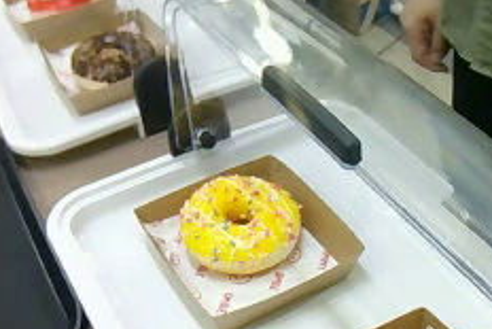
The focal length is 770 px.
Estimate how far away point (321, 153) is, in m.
0.693
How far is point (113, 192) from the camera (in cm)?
62.9
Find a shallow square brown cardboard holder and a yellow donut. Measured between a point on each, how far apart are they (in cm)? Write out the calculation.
Shallow square brown cardboard holder: at (325, 223), depth ~ 59.5 cm
Yellow donut: at (240, 221), depth ~ 59.5 cm
Offset across the image ~ 6.6 cm
Depth offset = 59.5 - 59.5 = 0.0 cm
Total distance = sqrt(offset across the image**2 + depth offset**2) = sqrt(6.6**2 + 0.0**2) = 6.6 cm
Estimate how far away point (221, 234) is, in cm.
57.0
